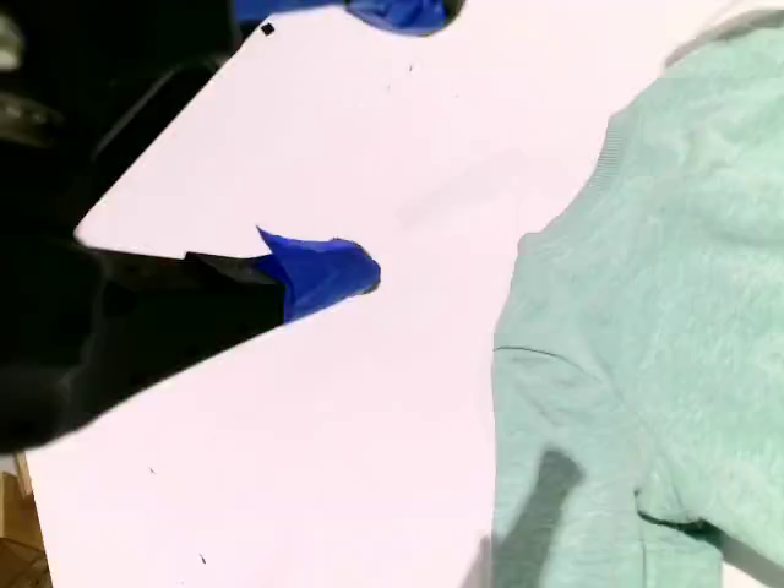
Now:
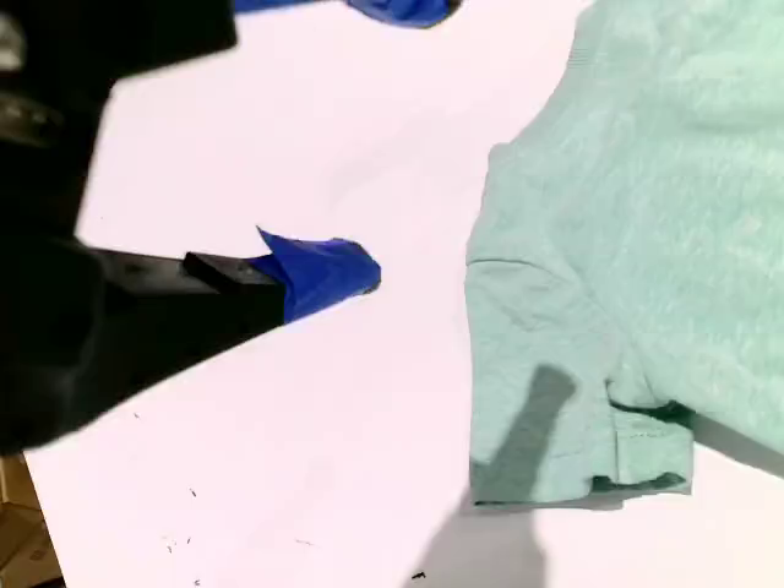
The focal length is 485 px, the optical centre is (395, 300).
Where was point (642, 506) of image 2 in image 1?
out of view
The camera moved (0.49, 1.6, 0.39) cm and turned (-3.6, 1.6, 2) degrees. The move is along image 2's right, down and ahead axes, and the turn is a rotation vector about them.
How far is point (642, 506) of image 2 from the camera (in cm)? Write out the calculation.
Match in image 1: out of view, so can't triangulate
Depth ≈ 11.4 cm
